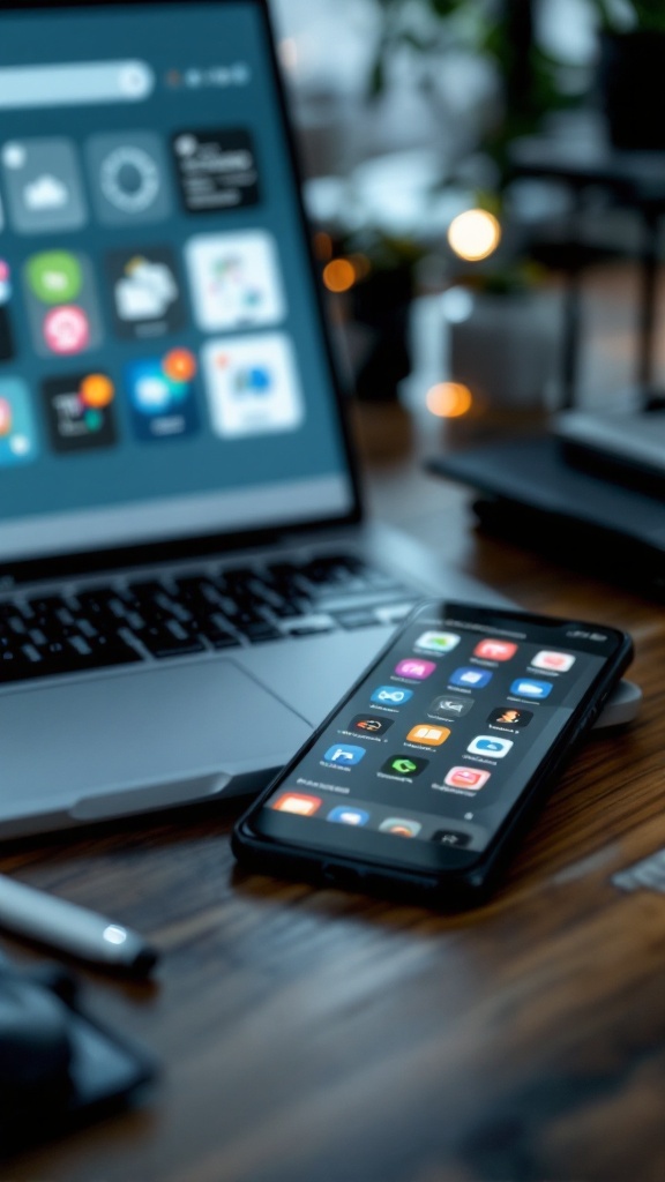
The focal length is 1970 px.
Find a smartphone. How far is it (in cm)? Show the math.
Location: (434, 754)
Endpoints: (260, 872), (605, 627)
Apparent size = √((605 - 260)² + (872 - 627)²) = 423 px
True size ≈ 13.6 cm
Distance = focal length · true size / apparent size = 1970 · 13.6 / 423 = 63.3 cm
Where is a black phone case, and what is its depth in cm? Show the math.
Location: (426, 882)
Endpoints: (252, 872), (632, 655)
Apparent size = √((632 - 252)² + (872 - 655)²) = 438 px
True size ≈ 13.4 cm
Distance = focal length · true size / apparent size = 1970 · 13.4 / 438 = 60.3 cm
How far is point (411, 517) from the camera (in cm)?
91.0
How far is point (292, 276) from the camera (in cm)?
83.3
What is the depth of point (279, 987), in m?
0.573
